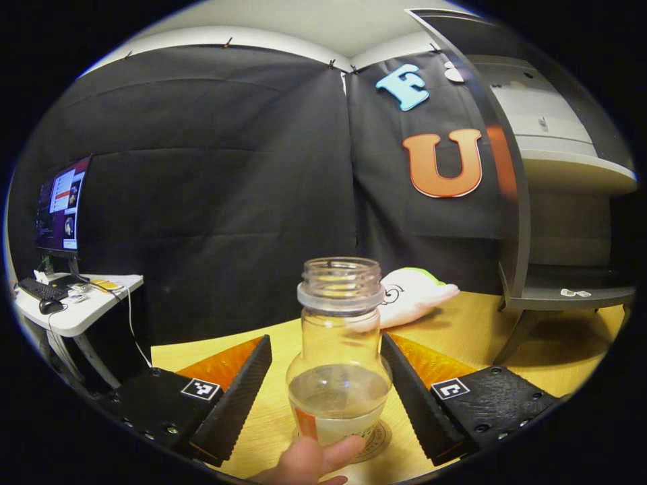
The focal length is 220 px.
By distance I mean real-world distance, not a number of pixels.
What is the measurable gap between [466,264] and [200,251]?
2.763ft

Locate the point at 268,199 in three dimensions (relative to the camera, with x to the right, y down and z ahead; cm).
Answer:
(-18.9, -16.6, 70.1)

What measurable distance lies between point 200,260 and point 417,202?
75.5cm

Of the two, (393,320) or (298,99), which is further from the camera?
(298,99)

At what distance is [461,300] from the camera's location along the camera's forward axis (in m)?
0.476

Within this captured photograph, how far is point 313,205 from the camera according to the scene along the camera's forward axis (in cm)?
76.8

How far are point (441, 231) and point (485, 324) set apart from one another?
0.366 metres

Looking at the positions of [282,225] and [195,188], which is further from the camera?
[282,225]

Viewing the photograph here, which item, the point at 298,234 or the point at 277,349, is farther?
the point at 298,234

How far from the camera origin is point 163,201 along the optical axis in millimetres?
528

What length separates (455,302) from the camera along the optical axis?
0.474 m

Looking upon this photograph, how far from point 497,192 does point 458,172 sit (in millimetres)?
146

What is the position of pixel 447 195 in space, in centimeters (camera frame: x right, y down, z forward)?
(38.9, -17.1, 57.3)

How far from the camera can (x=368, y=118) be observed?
787 millimetres

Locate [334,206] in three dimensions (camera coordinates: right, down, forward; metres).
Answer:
(0.042, -0.156, 0.800)

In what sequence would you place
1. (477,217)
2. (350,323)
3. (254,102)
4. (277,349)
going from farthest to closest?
(254,102), (477,217), (277,349), (350,323)

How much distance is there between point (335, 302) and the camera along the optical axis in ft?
0.286

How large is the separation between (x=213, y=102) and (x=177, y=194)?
1.344ft

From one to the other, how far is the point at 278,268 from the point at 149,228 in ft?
1.575

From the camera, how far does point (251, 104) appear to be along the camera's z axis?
2.033 feet

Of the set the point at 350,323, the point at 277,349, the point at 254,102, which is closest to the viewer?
the point at 350,323

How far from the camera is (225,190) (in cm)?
63.2

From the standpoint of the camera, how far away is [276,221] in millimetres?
717
